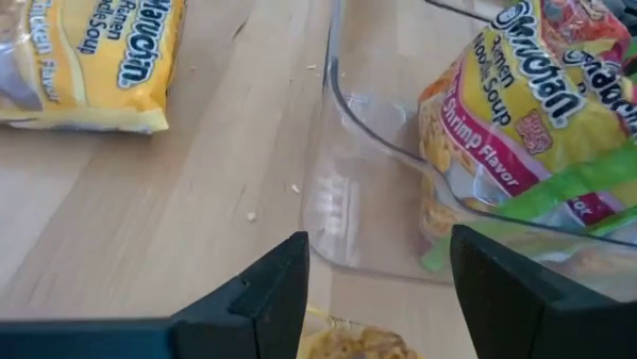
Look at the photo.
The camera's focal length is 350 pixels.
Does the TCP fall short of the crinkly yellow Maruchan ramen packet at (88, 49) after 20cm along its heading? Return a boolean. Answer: False
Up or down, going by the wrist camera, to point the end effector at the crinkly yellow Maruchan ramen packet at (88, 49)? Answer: Pointing the TCP at the crinkly yellow Maruchan ramen packet at (88, 49) means moving it in the image up.
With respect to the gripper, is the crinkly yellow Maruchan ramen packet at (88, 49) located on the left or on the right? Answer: Aligning the TCP with the crinkly yellow Maruchan ramen packet at (88, 49) requires a shift to the left.
